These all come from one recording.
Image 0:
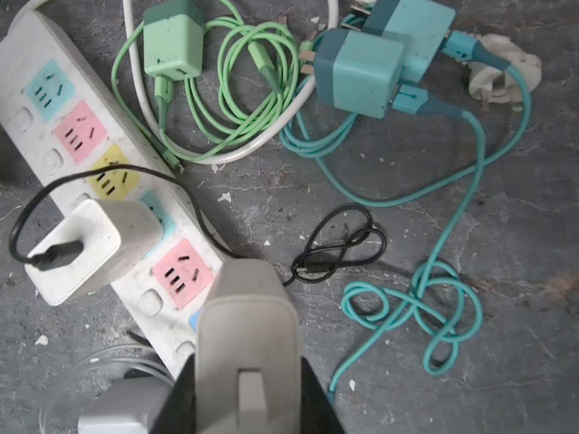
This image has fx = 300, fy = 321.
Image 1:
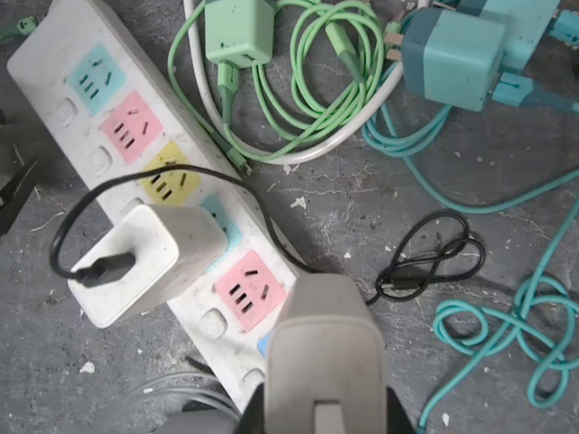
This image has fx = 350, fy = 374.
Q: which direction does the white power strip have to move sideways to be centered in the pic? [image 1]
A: right
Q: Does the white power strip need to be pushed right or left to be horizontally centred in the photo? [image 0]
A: right
